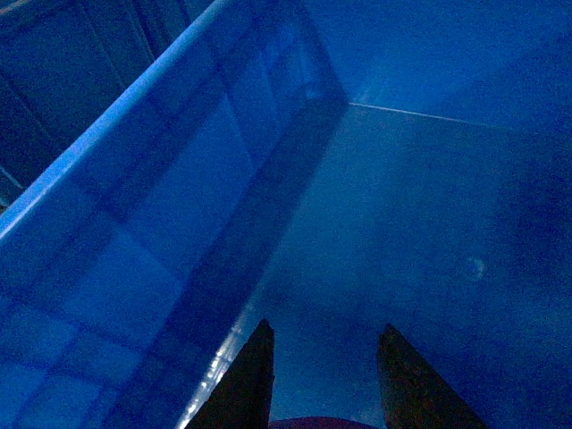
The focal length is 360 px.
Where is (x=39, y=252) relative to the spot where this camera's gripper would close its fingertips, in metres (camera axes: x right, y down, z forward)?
(-0.136, -0.009, 0.079)

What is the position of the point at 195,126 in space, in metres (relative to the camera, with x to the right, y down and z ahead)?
(-0.071, -0.072, 0.264)

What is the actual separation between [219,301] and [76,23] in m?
0.406

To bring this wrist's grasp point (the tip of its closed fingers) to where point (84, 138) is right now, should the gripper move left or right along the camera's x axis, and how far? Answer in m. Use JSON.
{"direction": "left", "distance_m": 0.121}

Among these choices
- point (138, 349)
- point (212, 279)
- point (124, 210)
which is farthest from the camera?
point (212, 279)

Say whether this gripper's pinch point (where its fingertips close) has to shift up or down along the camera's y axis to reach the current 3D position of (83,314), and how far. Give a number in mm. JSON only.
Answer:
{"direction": "down", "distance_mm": 31}

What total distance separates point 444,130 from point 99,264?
335 millimetres

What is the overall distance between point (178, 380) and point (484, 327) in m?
0.231

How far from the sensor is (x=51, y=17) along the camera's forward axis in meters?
0.416

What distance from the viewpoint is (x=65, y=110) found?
453 mm

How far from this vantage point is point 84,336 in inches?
8.60

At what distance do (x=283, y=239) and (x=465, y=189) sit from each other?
0.576 feet

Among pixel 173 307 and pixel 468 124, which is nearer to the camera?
pixel 173 307

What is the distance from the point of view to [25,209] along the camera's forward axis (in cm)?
17.1

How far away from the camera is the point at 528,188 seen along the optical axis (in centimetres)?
31.9

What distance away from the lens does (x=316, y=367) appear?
0.255 m

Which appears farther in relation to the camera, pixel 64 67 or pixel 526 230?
pixel 64 67

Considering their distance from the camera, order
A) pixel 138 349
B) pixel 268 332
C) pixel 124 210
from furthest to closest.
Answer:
pixel 138 349, pixel 124 210, pixel 268 332

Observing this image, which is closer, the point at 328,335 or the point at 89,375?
the point at 89,375

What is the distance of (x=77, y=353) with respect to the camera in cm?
21.7

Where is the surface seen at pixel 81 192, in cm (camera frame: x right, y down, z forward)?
(-11.4, -1.7, 19.4)

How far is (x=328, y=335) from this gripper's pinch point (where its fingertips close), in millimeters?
183

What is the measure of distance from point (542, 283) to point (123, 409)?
1.056ft

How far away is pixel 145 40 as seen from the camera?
518 millimetres

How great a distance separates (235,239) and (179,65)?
0.523 feet

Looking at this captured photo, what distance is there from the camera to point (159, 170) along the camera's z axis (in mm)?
242

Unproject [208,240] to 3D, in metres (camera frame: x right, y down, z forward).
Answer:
(-0.074, 0.015, 0.322)
